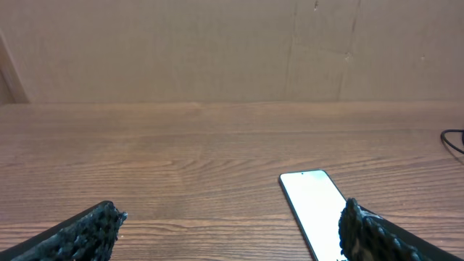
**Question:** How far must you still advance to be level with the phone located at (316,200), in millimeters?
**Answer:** 172

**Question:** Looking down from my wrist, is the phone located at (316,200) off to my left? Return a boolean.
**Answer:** false

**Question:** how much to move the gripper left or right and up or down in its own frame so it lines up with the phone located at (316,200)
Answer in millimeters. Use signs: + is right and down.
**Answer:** [114, 151]

